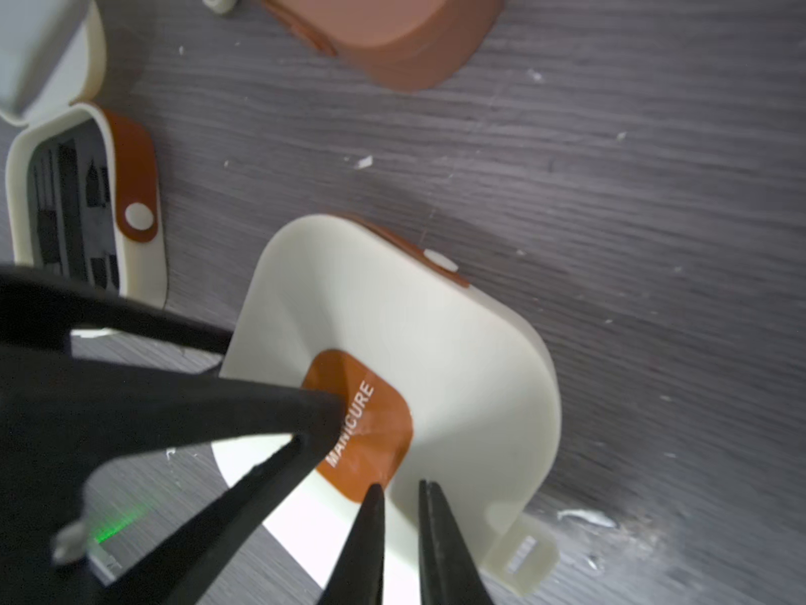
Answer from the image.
Input: distance from fingertips to the brown label at (362, 419)? A rough figure will do.
Output: That's about 1 inch.
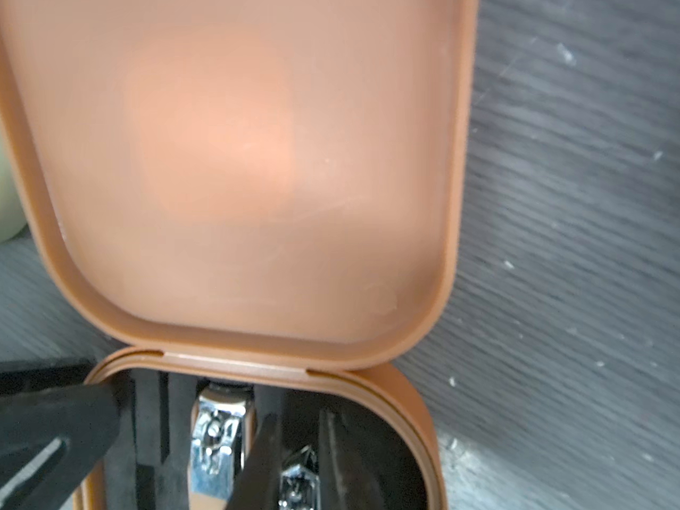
Input: distance from fingertips to the larger clipper at (217, 439)? A rough figure will do.
Output: That's about 1 inch.
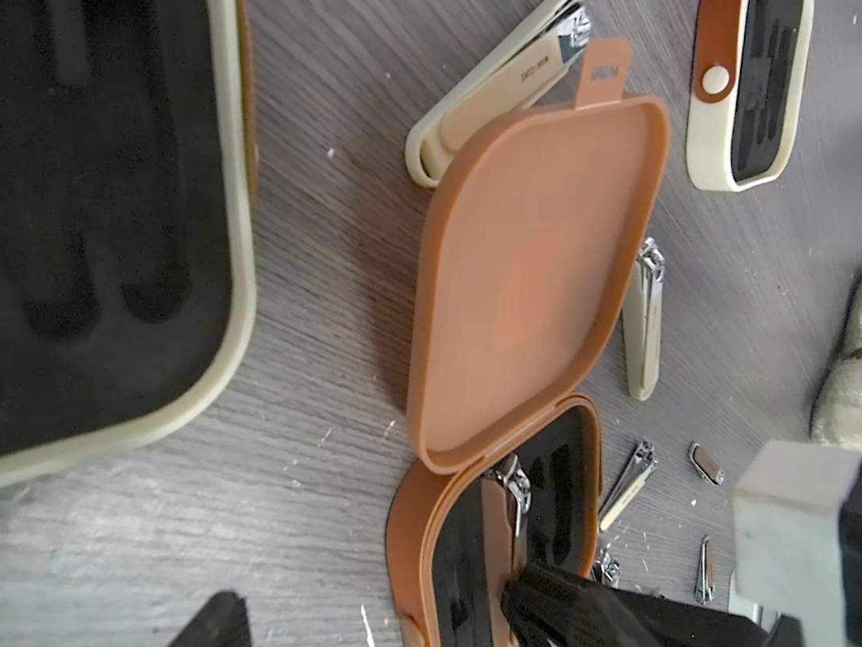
Input: distance from fingertips to the open cream case at (236, 114)? A rough figure will do.
Output: That's about 4 inches.
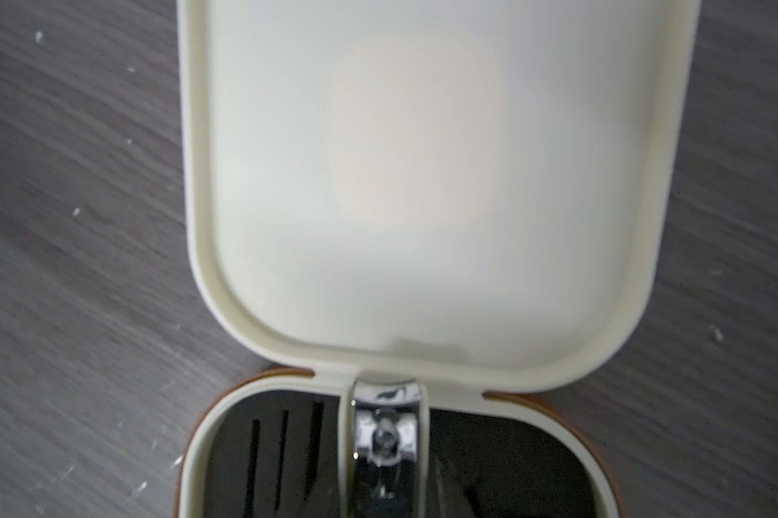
Input: distance from fingertips to the cream-and-chrome metal clipper at (382, 449)? A rough figure will do.
Output: That's about 1 inch.
